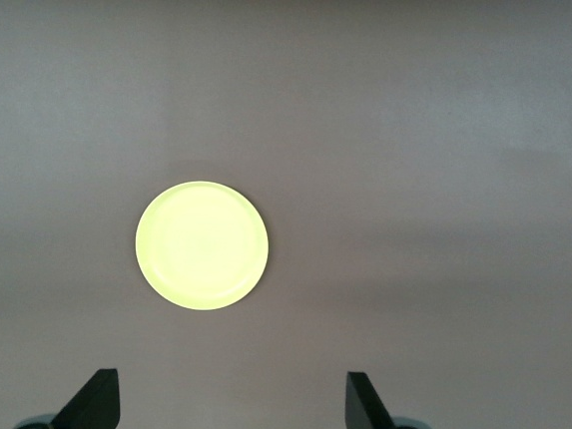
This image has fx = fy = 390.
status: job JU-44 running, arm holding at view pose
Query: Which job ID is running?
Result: JU-44
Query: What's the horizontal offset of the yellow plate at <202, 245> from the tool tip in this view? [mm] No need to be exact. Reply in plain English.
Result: Roughly 71 mm left.
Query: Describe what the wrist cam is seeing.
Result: A round, pale yellow plate sits on a plain grey surface, left of center. Two dark gripper fingers poke in at the bottom edge, and the rest of the surface is empty.
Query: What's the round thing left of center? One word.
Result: plate
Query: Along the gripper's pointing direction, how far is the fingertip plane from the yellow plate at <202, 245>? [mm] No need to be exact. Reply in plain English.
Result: It's 394 mm.
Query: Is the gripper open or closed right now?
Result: open, jaws apart
